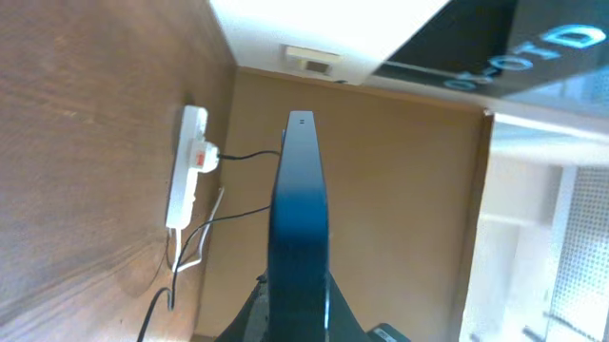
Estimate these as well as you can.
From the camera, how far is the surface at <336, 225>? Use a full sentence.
In camera coordinates, the surface at <336, 225> has a depth of 905mm.
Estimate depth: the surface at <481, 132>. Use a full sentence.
Looking through the camera, the surface at <481, 132> is about 935mm away.
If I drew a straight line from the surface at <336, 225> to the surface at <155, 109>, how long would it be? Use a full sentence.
The distance of the surface at <336, 225> from the surface at <155, 109> is about 630mm.
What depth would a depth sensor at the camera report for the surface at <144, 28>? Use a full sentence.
The surface at <144, 28> lies at roughly 336mm from the camera.
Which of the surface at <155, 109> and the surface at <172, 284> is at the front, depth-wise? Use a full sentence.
Comparing the surface at <155, 109> and the surface at <172, 284>, the smaller distance from the camera belongs to the surface at <155, 109>.
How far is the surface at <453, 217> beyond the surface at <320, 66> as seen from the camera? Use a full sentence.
The difference in camera distance, the surface at <453, 217> minus the surface at <320, 66>, is 151mm.
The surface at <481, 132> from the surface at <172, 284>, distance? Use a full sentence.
Taking depth into account, the surface at <481, 132> and the surface at <172, 284> are 927mm apart.
